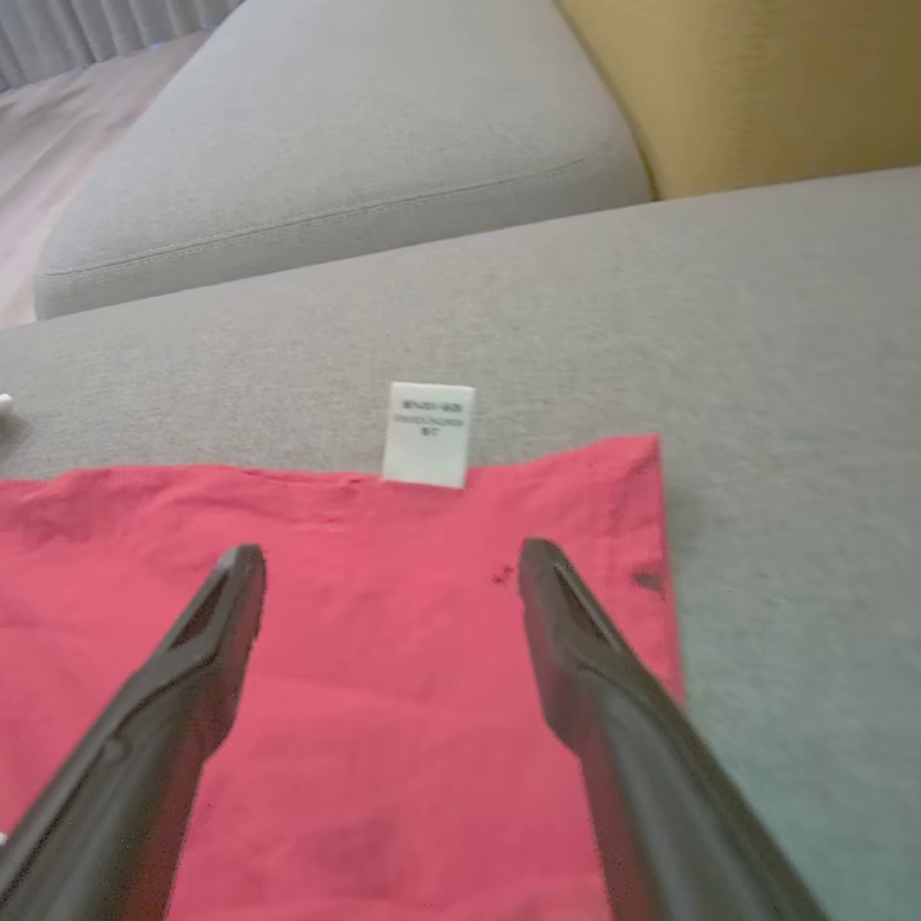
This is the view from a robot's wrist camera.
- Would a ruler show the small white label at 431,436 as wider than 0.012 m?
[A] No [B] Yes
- B
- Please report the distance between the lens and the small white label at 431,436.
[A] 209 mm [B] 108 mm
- A
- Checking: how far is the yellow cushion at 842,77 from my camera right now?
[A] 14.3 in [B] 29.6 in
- A
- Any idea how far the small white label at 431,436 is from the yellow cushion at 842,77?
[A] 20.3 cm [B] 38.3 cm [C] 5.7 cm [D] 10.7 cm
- B
